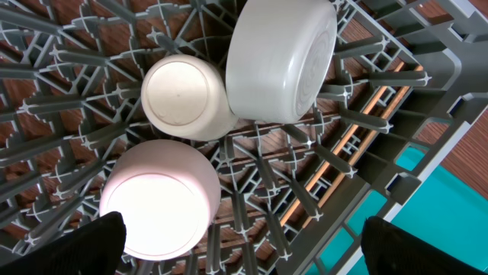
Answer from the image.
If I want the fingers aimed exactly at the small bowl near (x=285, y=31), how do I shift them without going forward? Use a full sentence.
To aim the arm at the small bowl near (x=285, y=31), jog it 2.7 cm to the right and 6.3 cm up.
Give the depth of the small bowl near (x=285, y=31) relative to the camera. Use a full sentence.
Seen from the camera, the small bowl near (x=285, y=31) lies at a depth of 16.0 cm.
